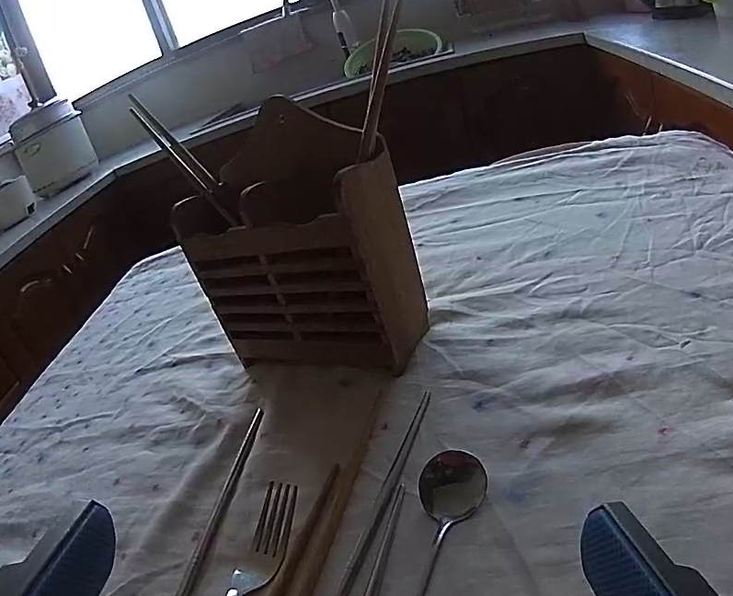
| the holder near x=308, y=280–pixel x=730, y=57 distance | 32.1 in |
| pixel x=175, y=81 depth | 80.7 in |
| range to pixel x=654, y=344 | 12.5 in |
| pixel x=98, y=544 → pixel x=186, y=459 length | 10.9 in |
| viewer distance to the holder near x=308, y=280 | 14.4 in |
